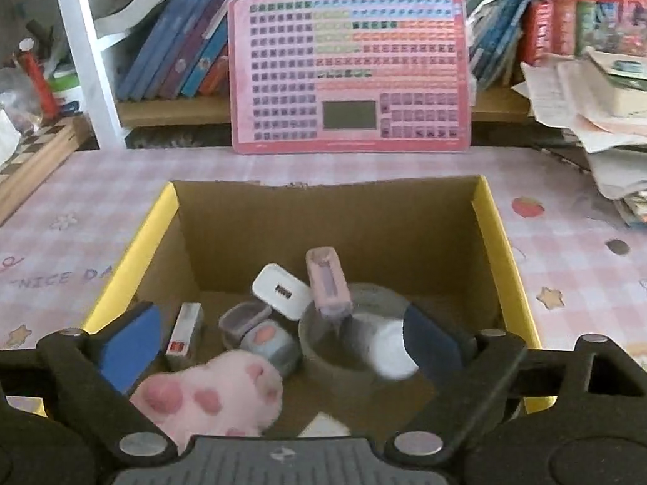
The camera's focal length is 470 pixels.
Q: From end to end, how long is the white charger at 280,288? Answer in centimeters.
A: 4.3 centimeters.
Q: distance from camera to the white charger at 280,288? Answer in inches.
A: 13.1 inches.
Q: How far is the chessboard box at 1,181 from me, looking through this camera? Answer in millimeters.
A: 559 millimeters.
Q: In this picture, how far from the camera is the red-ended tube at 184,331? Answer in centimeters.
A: 34.1 centimeters.
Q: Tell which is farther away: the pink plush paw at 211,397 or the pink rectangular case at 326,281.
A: The pink rectangular case.
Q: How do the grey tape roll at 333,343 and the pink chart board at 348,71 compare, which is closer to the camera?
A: The grey tape roll.
